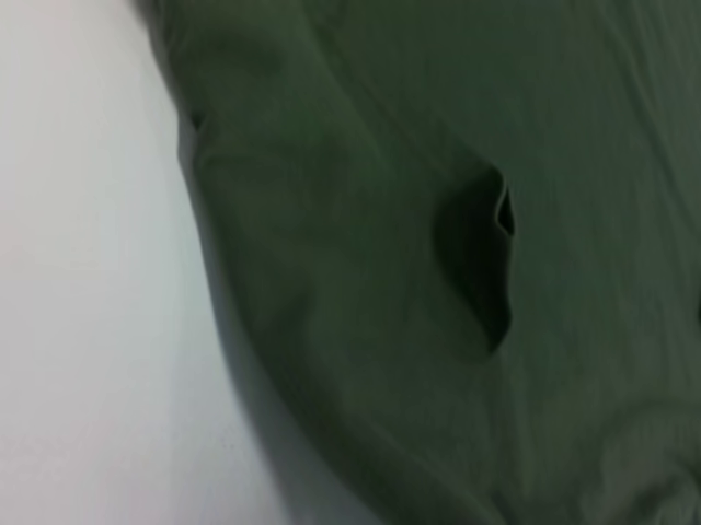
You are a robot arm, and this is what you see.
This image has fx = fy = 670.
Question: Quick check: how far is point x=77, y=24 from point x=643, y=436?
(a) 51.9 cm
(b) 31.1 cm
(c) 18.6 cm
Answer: b

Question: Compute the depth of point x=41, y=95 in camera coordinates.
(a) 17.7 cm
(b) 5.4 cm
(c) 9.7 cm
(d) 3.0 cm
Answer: a

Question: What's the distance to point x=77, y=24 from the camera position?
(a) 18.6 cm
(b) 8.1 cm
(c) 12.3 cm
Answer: a

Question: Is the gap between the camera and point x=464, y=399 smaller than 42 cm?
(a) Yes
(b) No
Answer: a

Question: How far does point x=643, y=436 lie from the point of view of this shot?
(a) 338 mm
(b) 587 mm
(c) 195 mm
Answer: a

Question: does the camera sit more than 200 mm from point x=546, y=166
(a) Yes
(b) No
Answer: a

